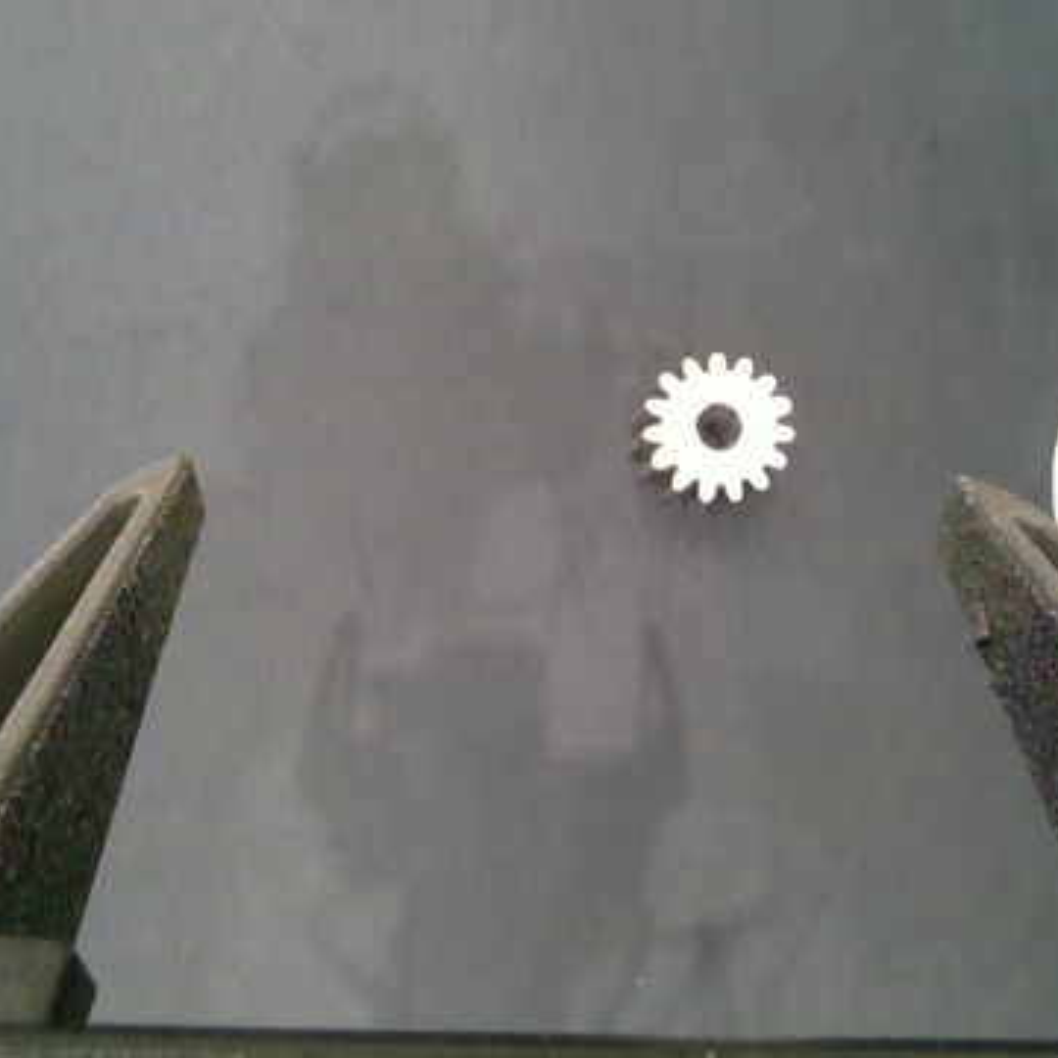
Prompt: Quick check: width of the gear at (709, 427)? A rough figure will do.
Response: ~0.05 metres

Prompt: please estimate depth for the gear at (709, 427)
A rough figure will do.
Response: ~0.34 metres

